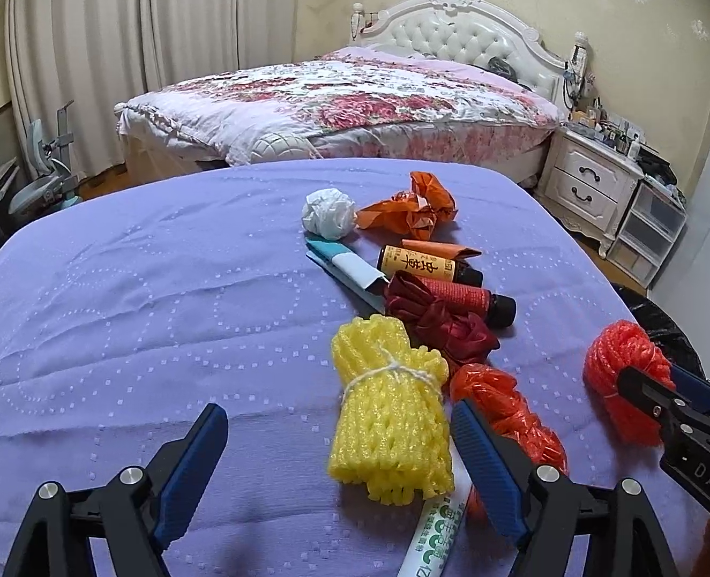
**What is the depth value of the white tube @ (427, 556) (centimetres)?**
About 9.1 centimetres

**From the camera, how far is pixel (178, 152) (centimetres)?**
About 65.4 centimetres

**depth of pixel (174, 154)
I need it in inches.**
About 27.1 inches

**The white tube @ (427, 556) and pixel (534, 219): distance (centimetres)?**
About 32.7 centimetres

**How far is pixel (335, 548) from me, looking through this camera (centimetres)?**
About 10.4 centimetres

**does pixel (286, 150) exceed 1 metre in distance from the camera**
No

